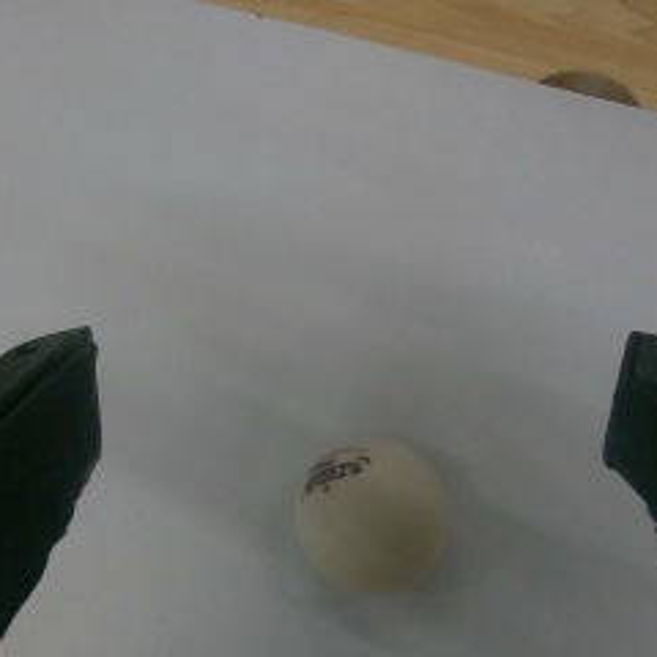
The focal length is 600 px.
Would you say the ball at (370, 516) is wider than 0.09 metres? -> nope
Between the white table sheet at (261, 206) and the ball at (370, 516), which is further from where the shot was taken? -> Seen from the camera, of the ball at (370, 516) and the white table sheet at (261, 206) the further one is the white table sheet.
